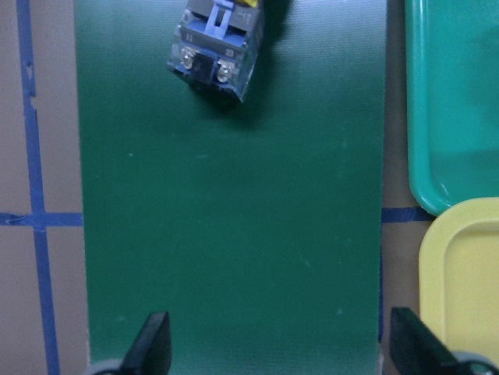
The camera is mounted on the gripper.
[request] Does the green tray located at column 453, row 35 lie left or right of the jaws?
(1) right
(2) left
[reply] (1) right
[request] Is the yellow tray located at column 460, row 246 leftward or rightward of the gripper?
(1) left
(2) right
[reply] (2) right
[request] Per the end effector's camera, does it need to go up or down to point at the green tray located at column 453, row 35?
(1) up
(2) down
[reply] (1) up
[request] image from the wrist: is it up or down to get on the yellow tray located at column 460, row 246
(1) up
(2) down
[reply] (1) up
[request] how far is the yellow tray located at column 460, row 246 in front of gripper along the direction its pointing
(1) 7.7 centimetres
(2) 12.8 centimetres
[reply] (1) 7.7 centimetres
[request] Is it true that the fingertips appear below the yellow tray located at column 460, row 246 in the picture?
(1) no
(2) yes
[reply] (2) yes
